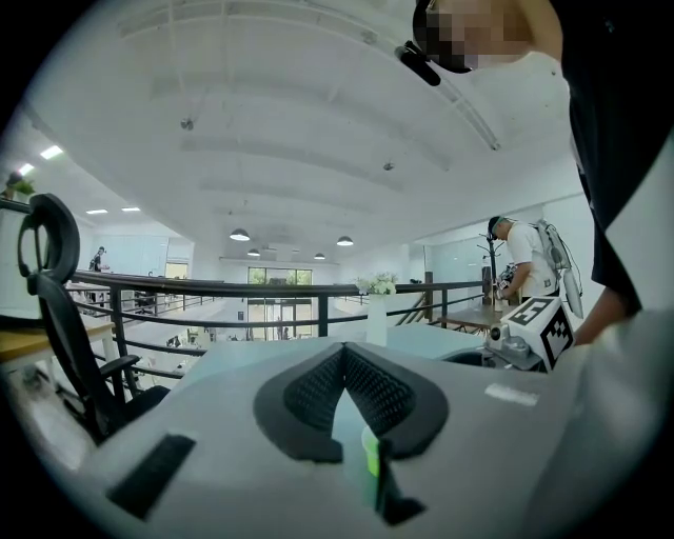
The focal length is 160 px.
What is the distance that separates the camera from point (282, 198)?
4.31m

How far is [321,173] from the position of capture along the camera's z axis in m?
3.51

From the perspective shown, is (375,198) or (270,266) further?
(270,266)

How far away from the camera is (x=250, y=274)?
594.0 cm

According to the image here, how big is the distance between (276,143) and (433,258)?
5679 millimetres

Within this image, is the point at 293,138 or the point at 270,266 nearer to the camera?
the point at 293,138

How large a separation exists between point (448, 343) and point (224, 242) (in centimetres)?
741.2

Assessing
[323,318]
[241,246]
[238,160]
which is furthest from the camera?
[241,246]

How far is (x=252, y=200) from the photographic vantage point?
13.807 ft

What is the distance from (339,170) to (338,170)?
2.5 centimetres

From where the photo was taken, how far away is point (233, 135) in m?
2.13

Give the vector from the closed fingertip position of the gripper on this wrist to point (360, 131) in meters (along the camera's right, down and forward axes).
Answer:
(0.324, -2.495, 2.243)

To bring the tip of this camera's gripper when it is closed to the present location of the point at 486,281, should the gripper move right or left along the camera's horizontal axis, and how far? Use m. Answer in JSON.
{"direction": "right", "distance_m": 2.387}

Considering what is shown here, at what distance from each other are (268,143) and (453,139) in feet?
11.70

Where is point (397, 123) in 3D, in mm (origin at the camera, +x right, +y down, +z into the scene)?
(938, -2426, 2084)

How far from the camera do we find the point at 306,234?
6.29 metres

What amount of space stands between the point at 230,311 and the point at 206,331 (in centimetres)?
136.4

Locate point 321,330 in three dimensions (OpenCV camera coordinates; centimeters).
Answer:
(-13.4, 41.8, 99.5)

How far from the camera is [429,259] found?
5159mm

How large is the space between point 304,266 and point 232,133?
509.4 cm

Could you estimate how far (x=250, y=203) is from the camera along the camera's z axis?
4.37 m

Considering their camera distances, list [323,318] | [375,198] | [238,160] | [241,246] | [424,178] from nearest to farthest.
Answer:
[323,318]
[238,160]
[424,178]
[375,198]
[241,246]

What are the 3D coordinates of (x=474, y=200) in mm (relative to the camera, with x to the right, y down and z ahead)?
(2691, -1343, 2559)

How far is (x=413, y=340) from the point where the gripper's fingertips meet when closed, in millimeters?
778

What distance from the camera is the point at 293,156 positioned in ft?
9.67

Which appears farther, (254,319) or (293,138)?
(254,319)

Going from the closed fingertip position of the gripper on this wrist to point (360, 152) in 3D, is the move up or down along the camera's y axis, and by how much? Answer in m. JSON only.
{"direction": "up", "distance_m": 2.419}
